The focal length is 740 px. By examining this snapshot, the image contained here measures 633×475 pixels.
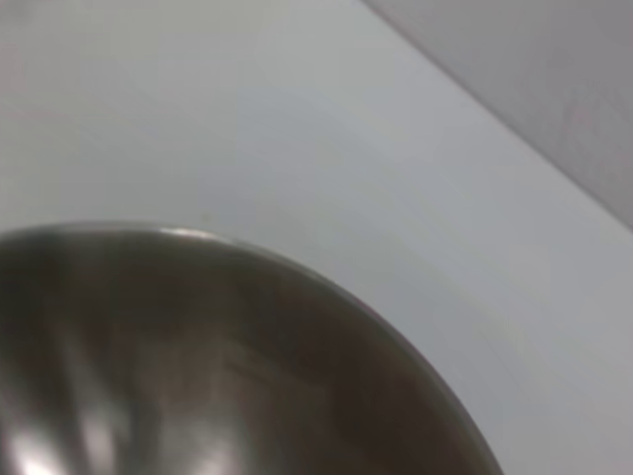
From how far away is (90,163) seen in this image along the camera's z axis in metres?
0.373

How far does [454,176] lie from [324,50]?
4.85 inches

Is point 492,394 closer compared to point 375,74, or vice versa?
point 492,394

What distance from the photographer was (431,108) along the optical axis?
0.441 m

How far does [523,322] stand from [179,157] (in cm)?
18.9

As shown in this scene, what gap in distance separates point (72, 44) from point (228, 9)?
0.102 m

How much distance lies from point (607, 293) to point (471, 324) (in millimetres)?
76

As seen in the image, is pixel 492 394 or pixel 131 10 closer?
pixel 492 394

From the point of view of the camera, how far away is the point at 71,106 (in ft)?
1.306

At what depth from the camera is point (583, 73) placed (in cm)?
37.7

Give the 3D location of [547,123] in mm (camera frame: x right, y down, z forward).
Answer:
(128, -63, 410)

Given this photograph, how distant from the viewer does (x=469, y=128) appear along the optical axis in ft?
1.425

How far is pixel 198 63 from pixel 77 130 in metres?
0.088

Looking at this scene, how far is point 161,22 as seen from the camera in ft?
1.503

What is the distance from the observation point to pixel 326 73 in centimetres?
45.0

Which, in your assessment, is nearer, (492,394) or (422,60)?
(492,394)

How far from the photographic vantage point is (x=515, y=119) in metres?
0.429

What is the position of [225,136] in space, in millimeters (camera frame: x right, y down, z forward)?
(-49, -54, 400)

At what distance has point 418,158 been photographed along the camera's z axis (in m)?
0.411

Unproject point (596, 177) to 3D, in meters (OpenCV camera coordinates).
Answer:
(0.150, -0.032, 0.397)

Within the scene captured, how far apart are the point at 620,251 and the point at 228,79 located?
0.235 metres
